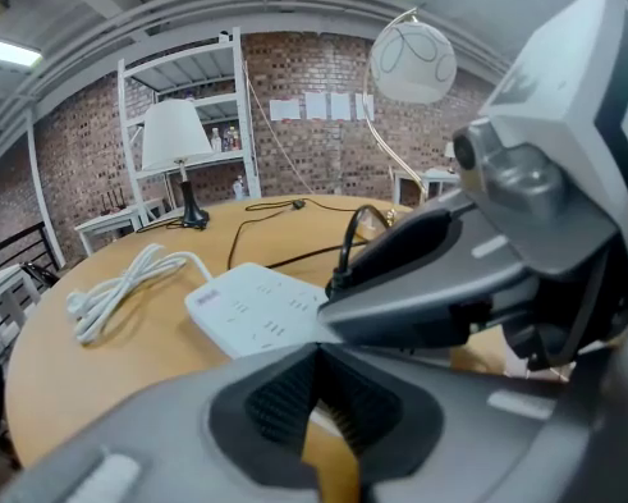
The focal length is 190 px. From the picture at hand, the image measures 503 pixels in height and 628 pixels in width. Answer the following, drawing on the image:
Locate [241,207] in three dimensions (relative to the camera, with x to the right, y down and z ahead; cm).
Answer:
(-26.7, -16.0, 66.0)

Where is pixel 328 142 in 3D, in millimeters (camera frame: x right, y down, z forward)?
(146, -1083, 1741)

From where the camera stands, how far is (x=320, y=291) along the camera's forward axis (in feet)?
0.538

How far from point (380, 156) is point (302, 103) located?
0.991 metres

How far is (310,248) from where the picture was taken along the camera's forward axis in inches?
12.20

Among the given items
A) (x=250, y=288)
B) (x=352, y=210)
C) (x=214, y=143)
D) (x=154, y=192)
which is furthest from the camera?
(x=154, y=192)

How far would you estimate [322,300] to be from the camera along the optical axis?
0.500 ft

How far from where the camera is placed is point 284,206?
62.0 cm

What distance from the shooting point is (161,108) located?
1.051ft

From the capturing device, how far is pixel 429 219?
3.83 inches

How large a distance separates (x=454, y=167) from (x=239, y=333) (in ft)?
9.643

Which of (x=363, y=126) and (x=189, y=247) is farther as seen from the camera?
(x=363, y=126)

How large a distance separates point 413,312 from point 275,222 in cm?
43.0

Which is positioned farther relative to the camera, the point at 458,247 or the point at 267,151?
the point at 267,151

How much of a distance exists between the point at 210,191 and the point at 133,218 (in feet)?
2.466

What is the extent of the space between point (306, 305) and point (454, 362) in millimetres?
122

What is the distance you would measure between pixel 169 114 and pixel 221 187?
1490 mm

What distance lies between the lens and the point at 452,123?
1.866 meters

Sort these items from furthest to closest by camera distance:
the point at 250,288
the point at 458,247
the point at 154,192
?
the point at 154,192 → the point at 250,288 → the point at 458,247

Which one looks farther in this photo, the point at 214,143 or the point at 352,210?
the point at 214,143

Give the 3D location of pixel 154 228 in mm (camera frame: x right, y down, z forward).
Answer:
(-546, -78, 531)

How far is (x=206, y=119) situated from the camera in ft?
4.399

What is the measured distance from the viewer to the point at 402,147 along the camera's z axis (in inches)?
75.28
